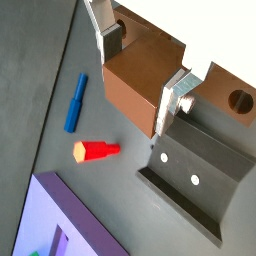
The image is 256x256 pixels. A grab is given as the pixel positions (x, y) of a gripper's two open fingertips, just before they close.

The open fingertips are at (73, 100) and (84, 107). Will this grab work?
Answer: Yes

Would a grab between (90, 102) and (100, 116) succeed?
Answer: No

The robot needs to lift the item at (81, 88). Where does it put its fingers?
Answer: [[64, 120], [88, 110]]

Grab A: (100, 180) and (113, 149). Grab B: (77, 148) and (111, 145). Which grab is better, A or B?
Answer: B

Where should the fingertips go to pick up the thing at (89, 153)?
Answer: [[93, 131], [94, 169]]

